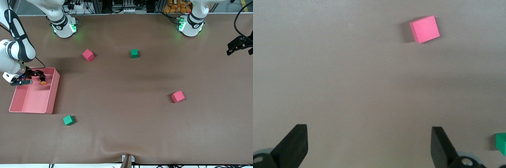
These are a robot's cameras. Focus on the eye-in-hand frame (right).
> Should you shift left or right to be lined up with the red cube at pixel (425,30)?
Right!
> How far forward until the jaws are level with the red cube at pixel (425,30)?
40.8 cm.
